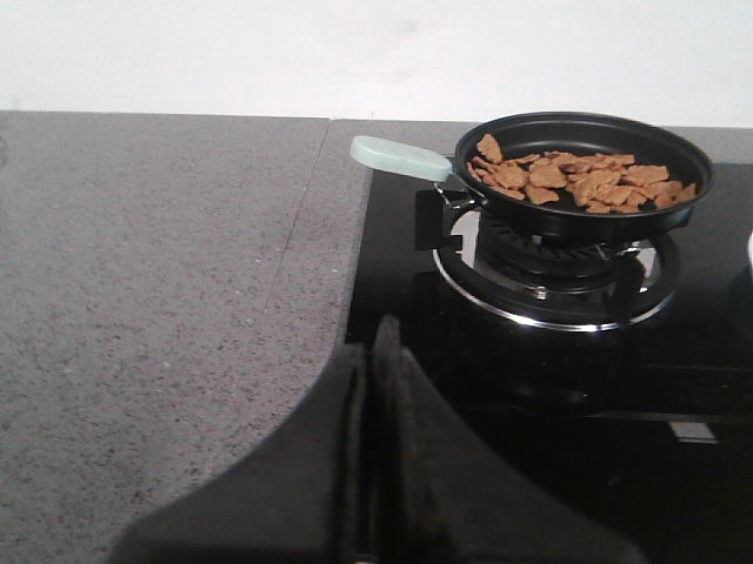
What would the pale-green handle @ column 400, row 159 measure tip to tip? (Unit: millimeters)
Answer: Approx. 63 mm
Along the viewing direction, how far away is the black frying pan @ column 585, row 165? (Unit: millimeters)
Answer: Approx. 400 mm
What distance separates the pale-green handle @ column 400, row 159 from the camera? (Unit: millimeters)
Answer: Approx. 336 mm
